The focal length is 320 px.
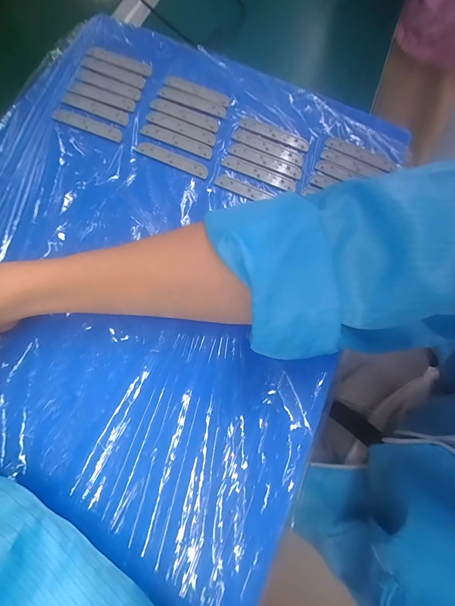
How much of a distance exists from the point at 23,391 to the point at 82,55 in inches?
14.49

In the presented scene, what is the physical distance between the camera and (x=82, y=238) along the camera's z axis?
287 mm

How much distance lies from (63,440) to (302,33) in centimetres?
75.4

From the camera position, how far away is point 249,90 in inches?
13.99

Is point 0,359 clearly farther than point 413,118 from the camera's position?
No

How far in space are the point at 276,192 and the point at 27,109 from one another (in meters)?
0.27

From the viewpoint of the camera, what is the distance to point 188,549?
0.22 metres

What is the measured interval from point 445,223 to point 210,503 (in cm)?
24.0

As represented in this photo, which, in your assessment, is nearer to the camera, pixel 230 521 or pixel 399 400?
pixel 230 521

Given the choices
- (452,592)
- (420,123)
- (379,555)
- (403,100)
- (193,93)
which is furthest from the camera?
(420,123)

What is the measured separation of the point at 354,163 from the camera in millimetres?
330

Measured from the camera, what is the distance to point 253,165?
1.062 feet

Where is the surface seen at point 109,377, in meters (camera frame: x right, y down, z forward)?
(-0.095, 0.060, 0.254)

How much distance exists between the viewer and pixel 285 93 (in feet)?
1.15

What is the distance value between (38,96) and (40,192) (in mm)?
123

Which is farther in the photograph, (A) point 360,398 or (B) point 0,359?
(A) point 360,398

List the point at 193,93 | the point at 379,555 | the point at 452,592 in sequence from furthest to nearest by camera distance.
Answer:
the point at 193,93 → the point at 379,555 → the point at 452,592

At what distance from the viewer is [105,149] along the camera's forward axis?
32.1cm

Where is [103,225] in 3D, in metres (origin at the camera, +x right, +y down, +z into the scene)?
(-0.113, -0.071, 0.289)

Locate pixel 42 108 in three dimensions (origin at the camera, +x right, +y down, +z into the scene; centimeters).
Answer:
(-19.4, -20.4, 33.3)

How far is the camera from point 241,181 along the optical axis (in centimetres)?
31.7

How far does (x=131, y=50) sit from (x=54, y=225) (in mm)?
240

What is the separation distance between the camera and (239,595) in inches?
8.34
